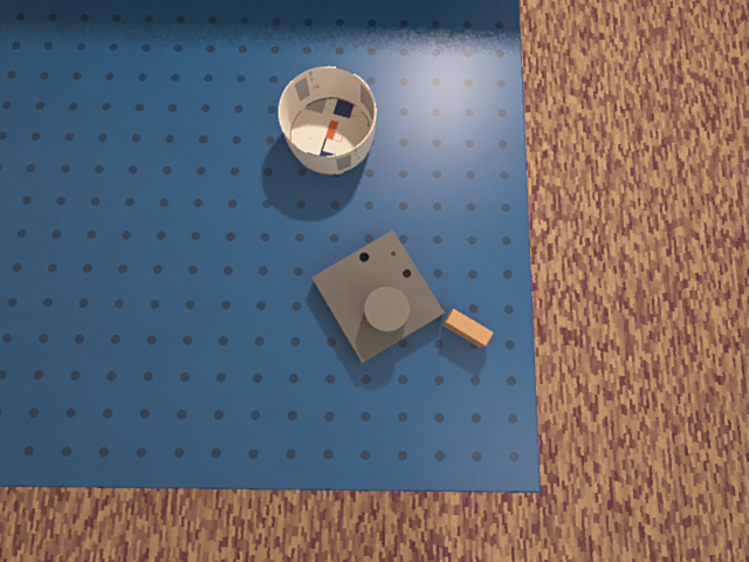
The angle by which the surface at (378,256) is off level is 0°.
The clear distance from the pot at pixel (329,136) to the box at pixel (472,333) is 207 mm.
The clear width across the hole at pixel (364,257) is 12 mm.
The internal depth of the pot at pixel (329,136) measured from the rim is 60 mm.
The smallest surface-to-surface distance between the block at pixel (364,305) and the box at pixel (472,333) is 6 mm.
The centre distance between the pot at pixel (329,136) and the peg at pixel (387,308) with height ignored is 232 mm.
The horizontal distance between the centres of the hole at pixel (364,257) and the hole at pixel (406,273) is 52 mm.
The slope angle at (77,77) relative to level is 0°.
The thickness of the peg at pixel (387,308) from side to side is 48 mm.
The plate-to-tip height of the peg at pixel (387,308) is 31 mm.
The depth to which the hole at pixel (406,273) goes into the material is 9 mm.
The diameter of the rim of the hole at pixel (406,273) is 10 mm.
